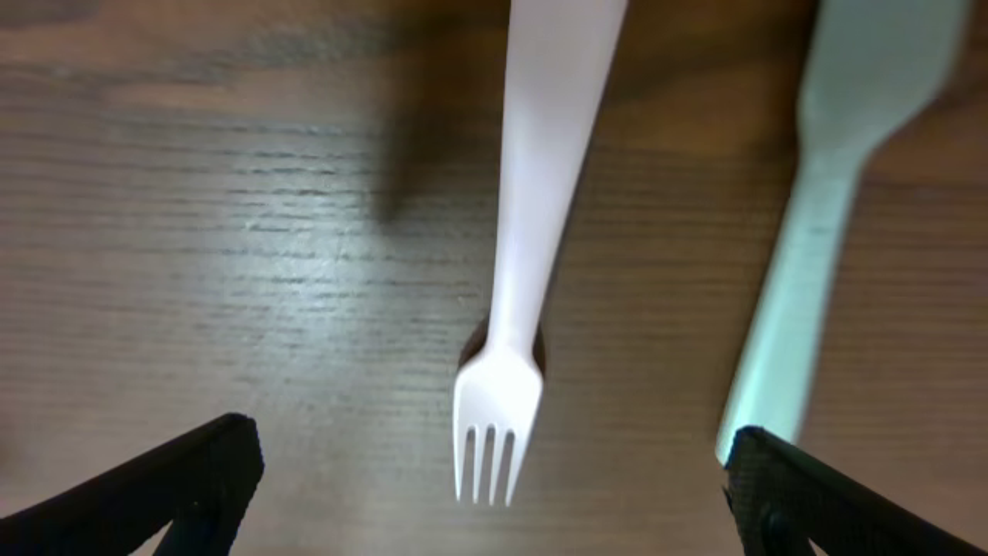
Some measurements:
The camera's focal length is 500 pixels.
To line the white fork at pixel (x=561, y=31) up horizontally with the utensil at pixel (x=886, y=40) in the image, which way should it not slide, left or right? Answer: left
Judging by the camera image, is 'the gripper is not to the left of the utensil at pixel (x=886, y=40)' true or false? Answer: false
